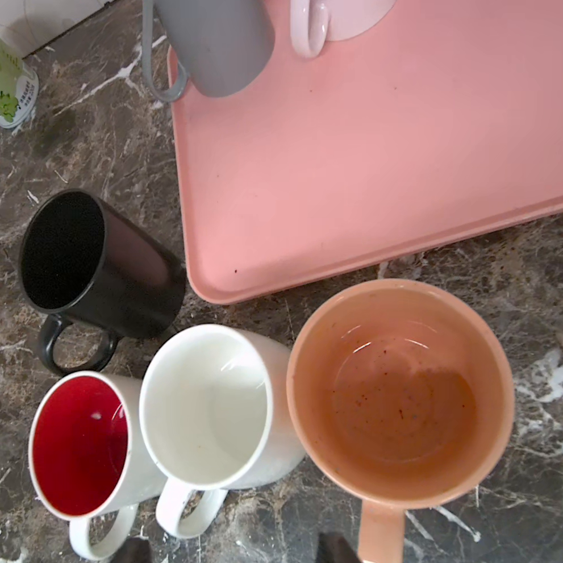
If each half of the frame held a separate inventory, which half's inventory, left or right, would contain the white mug at pixel (191, 415)?
=> Left
Reading the picture as a north-up map, is the orange mug at pixel (399, 370) further north than the glossy black mug at pixel (100, 275)?
=> No
In the horizontal range covered by the orange mug at pixel (399, 370) and the white mug at pixel (191, 415), is the orange mug at pixel (399, 370) at the right or left end?
=> Right
Hit the handle at pixel (58, 322) from its left side, as seen in the image: would it move toward the picture's middle?
=> Yes
Suppose the glossy black mug at pixel (100, 275) stays put and the gripper edges right from the camera's view. Does the gap between them shrink?
=> No
From the camera's view, would pushing the orange mug at pixel (399, 370) on its left side make it slide toward the glossy black mug at pixel (100, 275)?
=> No
